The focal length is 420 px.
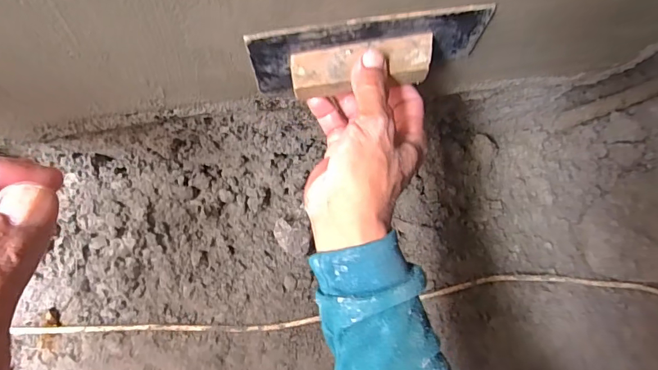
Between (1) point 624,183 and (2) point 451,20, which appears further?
(1) point 624,183

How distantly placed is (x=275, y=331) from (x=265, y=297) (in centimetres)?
4.5

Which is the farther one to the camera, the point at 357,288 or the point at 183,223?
the point at 183,223

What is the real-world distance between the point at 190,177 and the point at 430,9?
0.371 metres

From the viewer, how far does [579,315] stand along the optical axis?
54.5 centimetres

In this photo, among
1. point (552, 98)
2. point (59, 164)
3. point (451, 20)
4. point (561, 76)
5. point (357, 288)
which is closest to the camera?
point (357, 288)

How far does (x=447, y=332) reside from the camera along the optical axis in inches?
20.49

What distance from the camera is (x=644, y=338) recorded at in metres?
0.551

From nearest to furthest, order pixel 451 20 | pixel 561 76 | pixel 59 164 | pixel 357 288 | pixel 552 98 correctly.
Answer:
1. pixel 357 288
2. pixel 451 20
3. pixel 561 76
4. pixel 59 164
5. pixel 552 98

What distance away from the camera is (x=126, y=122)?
397mm

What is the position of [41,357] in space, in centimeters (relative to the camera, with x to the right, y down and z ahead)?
(-36.8, 22.1, 52.0)

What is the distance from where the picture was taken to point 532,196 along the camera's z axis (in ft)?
1.931

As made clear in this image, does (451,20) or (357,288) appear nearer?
(357,288)

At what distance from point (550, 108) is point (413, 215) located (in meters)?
0.238

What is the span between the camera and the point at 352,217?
28.1cm

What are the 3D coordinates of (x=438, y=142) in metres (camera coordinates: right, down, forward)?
(0.144, -0.056, 0.573)

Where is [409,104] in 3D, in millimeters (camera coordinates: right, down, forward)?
(63, -64, 338)

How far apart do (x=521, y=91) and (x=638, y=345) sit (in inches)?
13.59

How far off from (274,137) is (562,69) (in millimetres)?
331

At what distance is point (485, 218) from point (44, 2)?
20.77 inches

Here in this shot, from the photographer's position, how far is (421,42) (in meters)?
0.329

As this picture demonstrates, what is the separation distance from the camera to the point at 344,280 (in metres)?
0.289

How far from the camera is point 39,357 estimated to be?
520 mm
